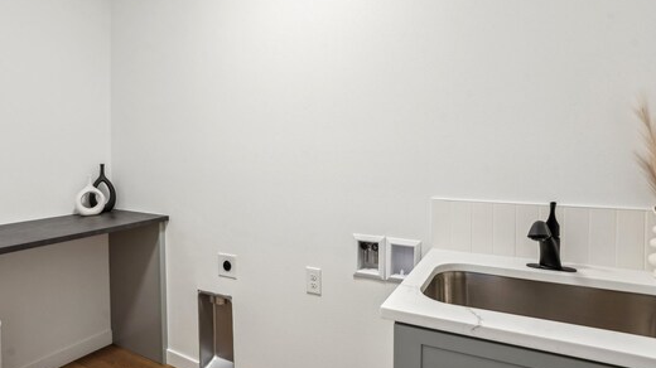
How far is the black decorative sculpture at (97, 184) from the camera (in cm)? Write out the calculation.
Edges: (103, 163), (90, 207)
Actual size ≈ 27.7 cm
Size in the image = √((103 - 90)² + (207 - 163)²) = 46 px
Focal length ≈ 400 px
Distance = focal length × actual size / size in the image = 400 × 27.7 / 46 = 240.9 cm
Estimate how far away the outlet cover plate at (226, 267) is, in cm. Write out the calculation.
Edges: (227, 253), (227, 278)
Actual size ≈ 12.5 cm
Size in the image = 278 - 253 = 25 px
Distance = focal length × actual size / size in the image = 400 × 12.5 / 25 = 200.0 cm
